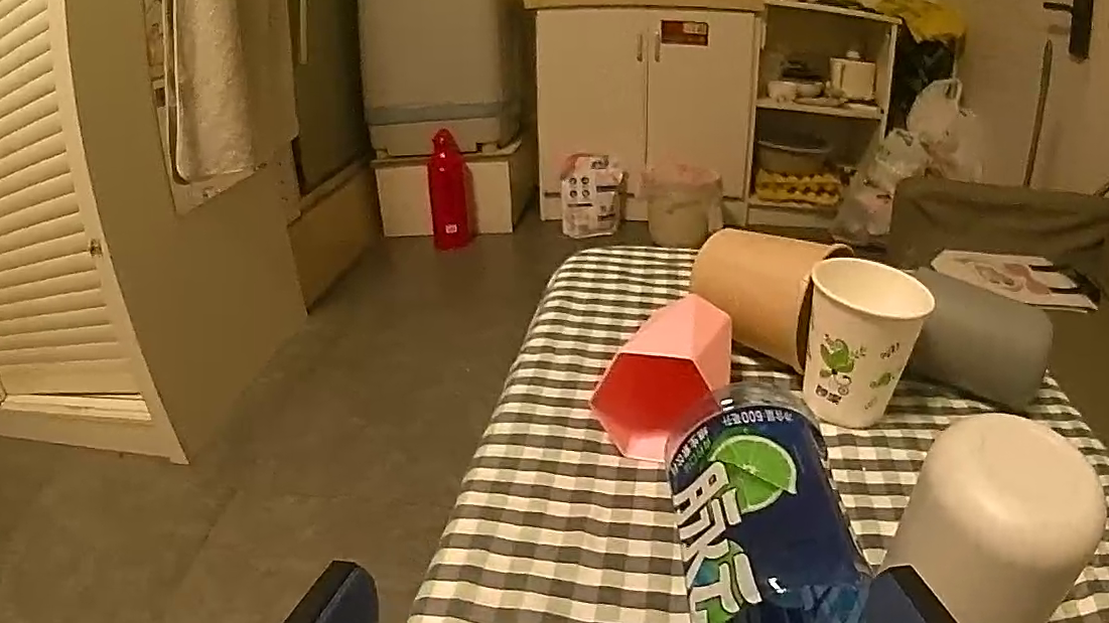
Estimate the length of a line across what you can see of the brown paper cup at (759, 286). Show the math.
True size ≈ 7.4 cm
Edges: (737, 342), (780, 236)
Size in the image = sqrt((780 - 737)^2 + (342 - 236)^2) = 114 px
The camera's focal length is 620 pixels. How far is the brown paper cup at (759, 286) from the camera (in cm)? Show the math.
Distance = focal length * true size / size in the image = 620 * 7.4 / 114 = 40.2 cm
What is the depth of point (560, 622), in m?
0.24
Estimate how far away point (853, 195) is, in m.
1.97
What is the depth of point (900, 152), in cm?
186.4
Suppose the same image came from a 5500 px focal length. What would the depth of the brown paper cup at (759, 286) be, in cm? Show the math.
Distance = focal length * true size / size in the image = 5500 * 7.4 / 114 = 357.0 cm
